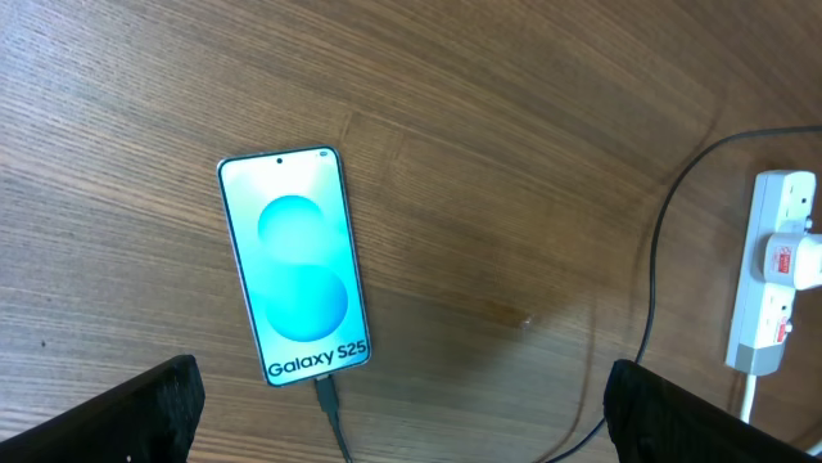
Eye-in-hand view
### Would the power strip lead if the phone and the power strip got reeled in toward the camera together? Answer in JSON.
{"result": "no"}

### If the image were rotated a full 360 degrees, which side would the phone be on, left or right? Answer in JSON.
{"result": "left"}

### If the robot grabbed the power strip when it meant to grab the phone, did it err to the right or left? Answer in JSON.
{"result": "right"}

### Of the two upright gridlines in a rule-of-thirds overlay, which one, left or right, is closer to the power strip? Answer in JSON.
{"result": "right"}

